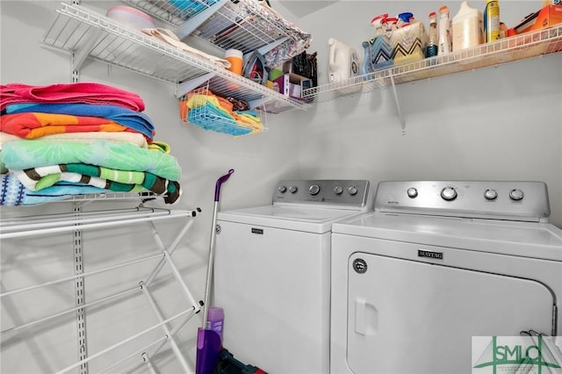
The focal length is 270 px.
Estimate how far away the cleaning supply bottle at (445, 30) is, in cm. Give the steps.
Edges: (445, 5), (445, 54)
Real size: about 25.6 cm
Size in the image = 54 - 5 = 49 px
Distance = focal length * real size / size in the image = 270 * 25.6 / 49 = 141.1 cm
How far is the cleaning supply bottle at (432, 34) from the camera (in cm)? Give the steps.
Edges: (434, 11), (430, 57)
Real size: about 25.2 cm
Size in the image = sqrt((434 - 430)^2 + (57 - 11)^2) = 46 px
Distance = focal length * real size / size in the image = 270 * 25.2 / 46 = 147.9 cm
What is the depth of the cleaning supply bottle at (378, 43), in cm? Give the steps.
Edges: (376, 15), (376, 71)
Real size: about 31.8 cm
Size in the image = 71 - 15 = 56 px
Distance = focal length * real size / size in the image = 270 * 31.8 / 56 = 153.3 cm
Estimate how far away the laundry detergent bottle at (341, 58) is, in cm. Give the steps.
Edges: (336, 39), (336, 83)
Real size: about 28.3 cm
Size in the image = 83 - 39 = 44 px
Distance = focal length * real size / size in the image = 270 * 28.3 / 44 = 173.7 cm
